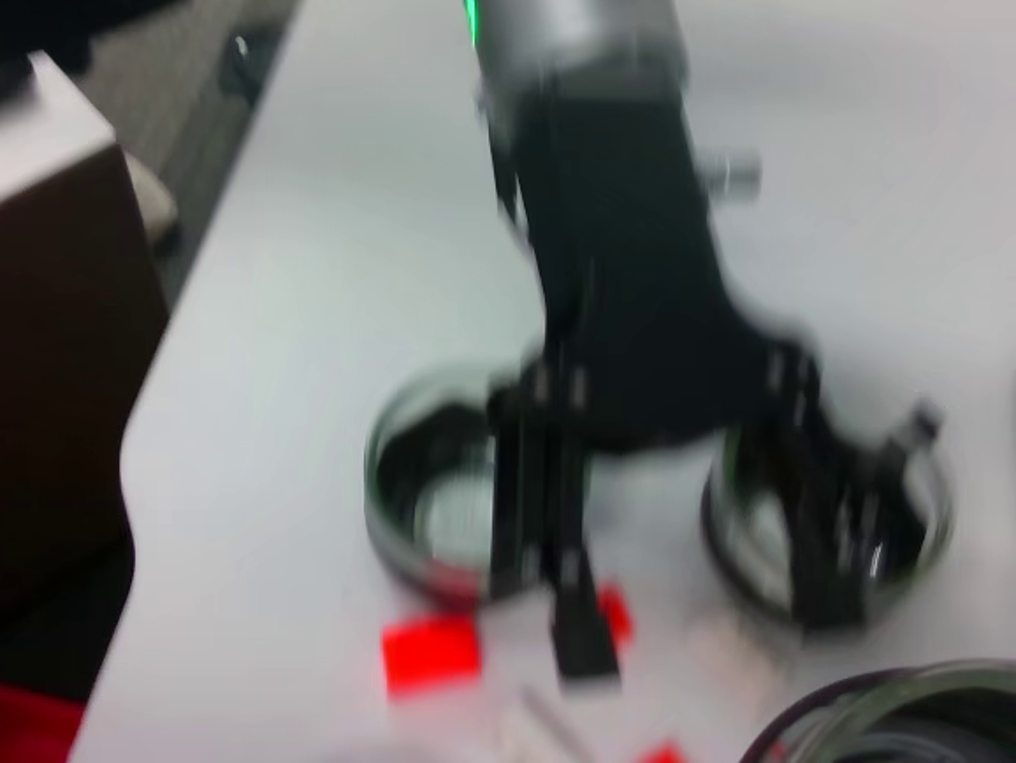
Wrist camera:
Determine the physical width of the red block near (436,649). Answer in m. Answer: 0.022
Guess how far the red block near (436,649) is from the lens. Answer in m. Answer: 0.347
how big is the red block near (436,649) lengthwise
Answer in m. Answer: 0.031
